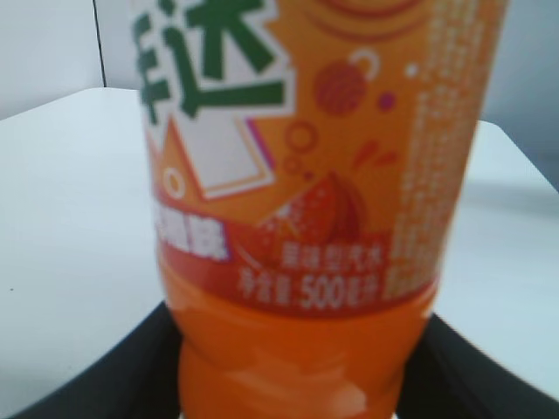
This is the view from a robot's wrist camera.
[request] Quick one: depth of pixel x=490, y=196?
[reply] 34 centimetres
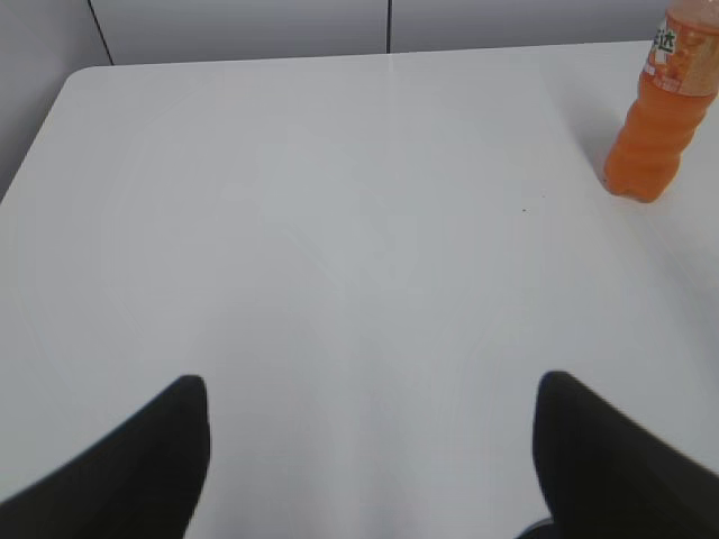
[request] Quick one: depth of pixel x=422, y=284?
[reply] 39 centimetres
